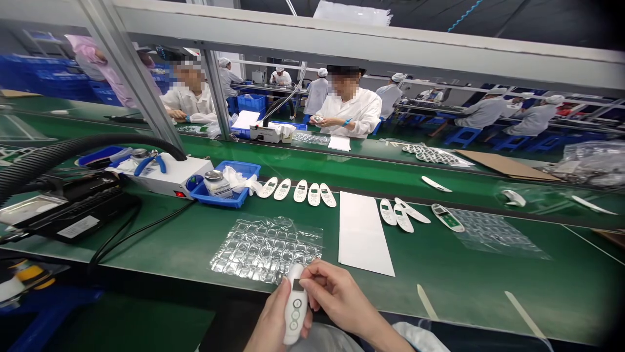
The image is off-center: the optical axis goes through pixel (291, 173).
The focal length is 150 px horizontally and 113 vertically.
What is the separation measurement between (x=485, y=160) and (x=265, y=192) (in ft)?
4.552

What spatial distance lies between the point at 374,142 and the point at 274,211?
1039 millimetres

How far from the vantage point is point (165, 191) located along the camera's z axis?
17.00 inches

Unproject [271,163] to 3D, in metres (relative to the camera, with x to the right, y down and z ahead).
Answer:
(-0.146, -0.096, 1.099)

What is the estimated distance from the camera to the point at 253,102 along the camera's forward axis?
2.845m

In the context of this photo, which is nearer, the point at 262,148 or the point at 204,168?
the point at 204,168

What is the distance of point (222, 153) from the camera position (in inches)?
54.65

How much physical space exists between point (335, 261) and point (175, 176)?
0.476 meters

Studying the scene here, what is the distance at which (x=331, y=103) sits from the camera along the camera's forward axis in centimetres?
107.7

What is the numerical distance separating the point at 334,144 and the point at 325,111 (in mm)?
438

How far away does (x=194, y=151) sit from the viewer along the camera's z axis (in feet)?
4.540

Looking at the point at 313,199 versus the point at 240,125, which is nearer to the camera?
the point at 313,199

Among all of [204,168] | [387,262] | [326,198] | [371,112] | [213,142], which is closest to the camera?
[387,262]

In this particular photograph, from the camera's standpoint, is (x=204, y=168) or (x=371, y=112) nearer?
(x=204, y=168)

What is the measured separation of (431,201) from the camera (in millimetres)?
557

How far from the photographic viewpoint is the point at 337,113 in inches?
40.85

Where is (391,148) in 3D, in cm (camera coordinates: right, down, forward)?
(66.2, -22.4, 101.2)

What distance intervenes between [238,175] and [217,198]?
0.152 m

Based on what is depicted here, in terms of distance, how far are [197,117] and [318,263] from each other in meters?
1.201

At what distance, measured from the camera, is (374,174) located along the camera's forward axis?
76.4cm

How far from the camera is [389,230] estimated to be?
0.427 m

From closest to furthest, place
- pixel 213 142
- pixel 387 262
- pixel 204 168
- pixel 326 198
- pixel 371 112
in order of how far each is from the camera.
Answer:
pixel 387 262 < pixel 204 168 < pixel 326 198 < pixel 213 142 < pixel 371 112

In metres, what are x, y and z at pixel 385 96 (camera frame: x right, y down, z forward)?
(1.646, -1.795, 2.674)
